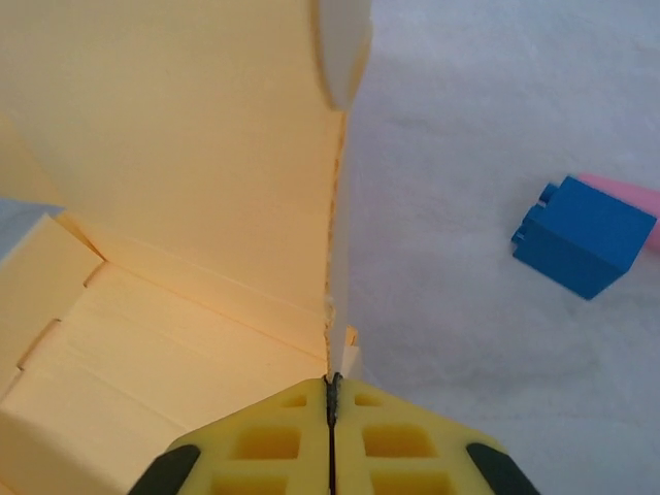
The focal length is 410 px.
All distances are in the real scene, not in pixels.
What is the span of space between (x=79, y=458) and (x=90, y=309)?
67 millimetres

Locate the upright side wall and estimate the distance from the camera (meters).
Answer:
(206,175), 0.110 meters

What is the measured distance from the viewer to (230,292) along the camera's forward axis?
0.166 metres

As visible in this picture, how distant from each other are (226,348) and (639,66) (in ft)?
0.976

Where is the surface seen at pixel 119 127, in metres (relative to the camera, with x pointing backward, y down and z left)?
(-0.110, -0.033, 0.057)

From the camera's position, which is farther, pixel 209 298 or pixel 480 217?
pixel 480 217

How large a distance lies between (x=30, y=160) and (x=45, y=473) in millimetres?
127

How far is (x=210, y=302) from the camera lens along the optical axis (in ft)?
0.615

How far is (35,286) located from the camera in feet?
0.601

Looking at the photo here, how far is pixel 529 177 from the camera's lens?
0.218 metres

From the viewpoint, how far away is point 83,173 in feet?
0.464

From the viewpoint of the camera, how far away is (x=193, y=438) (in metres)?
0.065

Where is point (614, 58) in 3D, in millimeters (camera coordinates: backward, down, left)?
(-257, -122, -185)

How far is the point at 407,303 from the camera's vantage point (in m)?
0.189

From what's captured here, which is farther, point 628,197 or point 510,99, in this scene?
point 510,99

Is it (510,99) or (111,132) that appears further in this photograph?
(510,99)

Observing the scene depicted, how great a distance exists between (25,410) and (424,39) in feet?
1.034

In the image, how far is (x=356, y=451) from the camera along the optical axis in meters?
0.061
